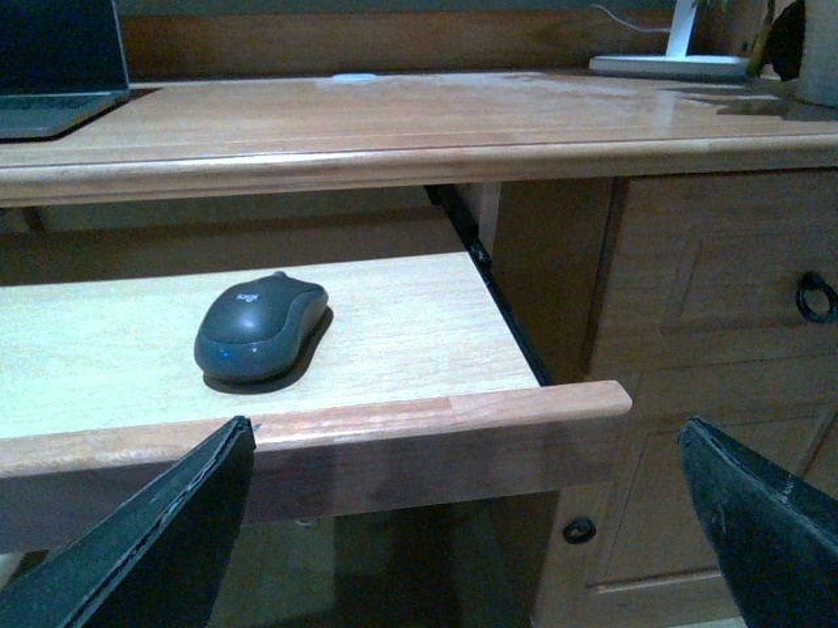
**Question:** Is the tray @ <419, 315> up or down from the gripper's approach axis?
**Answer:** Down.

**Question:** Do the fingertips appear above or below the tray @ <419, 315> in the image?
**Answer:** Below.

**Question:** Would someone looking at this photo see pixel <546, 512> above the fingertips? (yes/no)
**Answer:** No.

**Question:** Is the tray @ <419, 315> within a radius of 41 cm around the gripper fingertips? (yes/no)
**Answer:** Yes.

